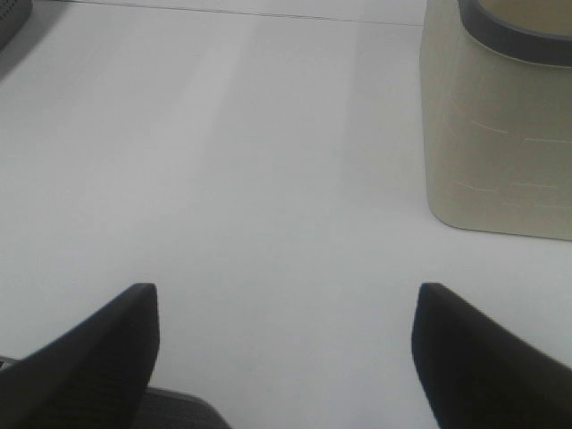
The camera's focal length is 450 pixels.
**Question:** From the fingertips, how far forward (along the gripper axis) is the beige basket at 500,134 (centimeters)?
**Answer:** 21.8

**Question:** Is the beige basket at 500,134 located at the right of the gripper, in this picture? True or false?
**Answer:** True.

